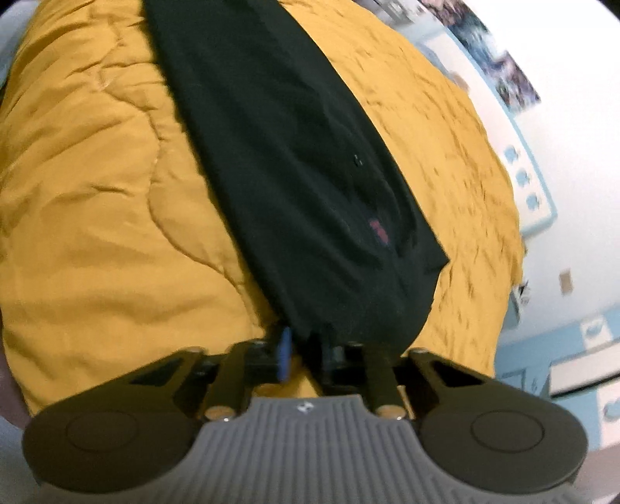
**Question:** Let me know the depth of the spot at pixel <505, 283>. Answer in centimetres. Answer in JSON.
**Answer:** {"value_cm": 93.0}

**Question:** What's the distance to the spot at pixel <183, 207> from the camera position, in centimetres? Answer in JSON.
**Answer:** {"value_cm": 14.3}

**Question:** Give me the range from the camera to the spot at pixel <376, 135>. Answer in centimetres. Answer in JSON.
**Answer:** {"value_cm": 41.6}

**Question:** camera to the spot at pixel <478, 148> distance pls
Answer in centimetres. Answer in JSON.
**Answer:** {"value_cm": 119.4}

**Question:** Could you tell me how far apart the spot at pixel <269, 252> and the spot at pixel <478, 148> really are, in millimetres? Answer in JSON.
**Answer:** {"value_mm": 1467}

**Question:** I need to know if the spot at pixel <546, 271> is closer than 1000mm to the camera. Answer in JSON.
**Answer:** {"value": false}

